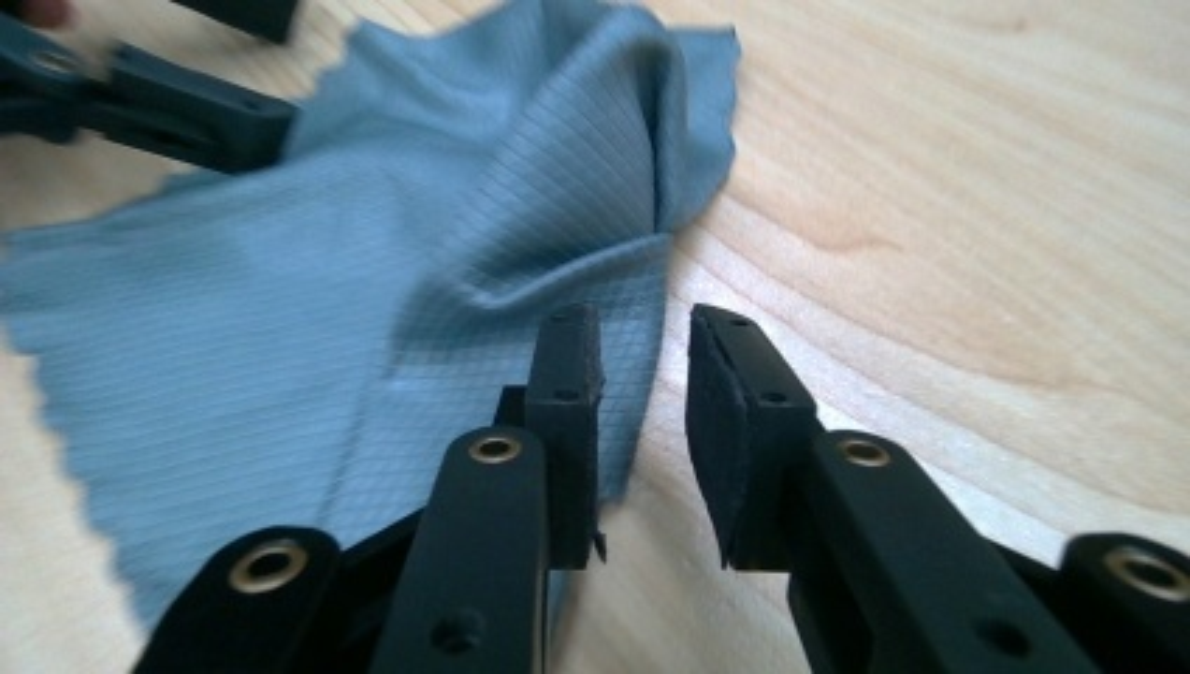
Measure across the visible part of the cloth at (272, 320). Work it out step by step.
True span ≈ 16.6 cm
Edges: (37, 383), (701, 206)
Span in the image = √((701 - 37)² + (383 - 206)²) = 687 px
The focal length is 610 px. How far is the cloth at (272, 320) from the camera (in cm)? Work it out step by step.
Distance = focal length · true span / span in the image = 610 · 16.6 / 687 = 14.7 cm
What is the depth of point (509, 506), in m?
0.060
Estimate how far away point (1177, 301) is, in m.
0.139
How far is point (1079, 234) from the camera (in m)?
0.148
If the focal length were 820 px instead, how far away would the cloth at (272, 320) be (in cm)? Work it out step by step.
Distance = focal length · true span / span in the image = 820 · 16.6 / 687 = 19.8 cm
